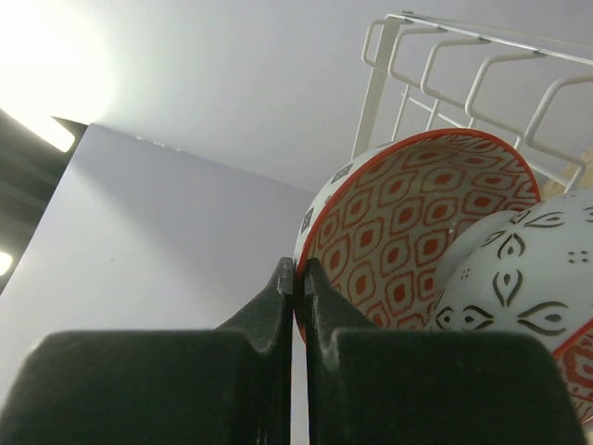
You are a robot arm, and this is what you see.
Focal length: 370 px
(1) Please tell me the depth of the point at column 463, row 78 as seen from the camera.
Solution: 34.2 centimetres
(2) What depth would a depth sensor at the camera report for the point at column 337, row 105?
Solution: 46.1 centimetres
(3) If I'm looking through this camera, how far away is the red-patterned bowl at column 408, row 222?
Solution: 17.4 centimetres
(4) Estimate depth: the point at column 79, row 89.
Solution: 70.4 centimetres
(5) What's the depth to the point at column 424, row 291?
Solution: 18.5 centimetres
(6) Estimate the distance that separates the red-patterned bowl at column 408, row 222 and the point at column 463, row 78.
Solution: 24.1 centimetres
